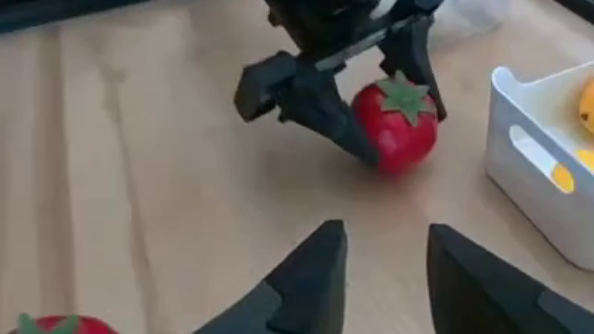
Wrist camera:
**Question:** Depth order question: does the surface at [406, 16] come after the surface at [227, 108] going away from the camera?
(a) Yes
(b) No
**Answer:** (b) No

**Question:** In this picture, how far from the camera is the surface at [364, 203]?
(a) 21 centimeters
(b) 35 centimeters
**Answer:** (b) 35 centimeters

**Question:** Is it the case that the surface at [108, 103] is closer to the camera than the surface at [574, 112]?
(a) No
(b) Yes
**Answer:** (a) No

